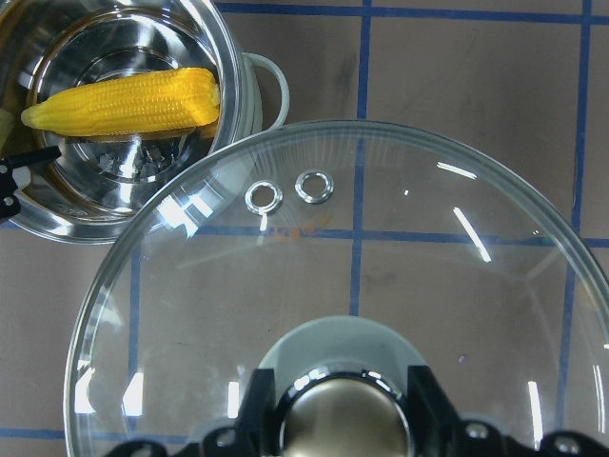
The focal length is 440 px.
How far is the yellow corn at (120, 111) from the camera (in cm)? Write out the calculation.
True size ~ 4.6 cm
Edges: (117, 79), (123, 133)
Size in the image = sqrt((123 - 117)**2 + (133 - 79)**2) = 54 px
Depth = focal length * true size / size in the image = 440 * 4.6 / 54 = 37.5 cm
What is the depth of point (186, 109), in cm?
37.8
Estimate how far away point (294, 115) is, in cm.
47.0
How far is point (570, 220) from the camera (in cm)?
47.5
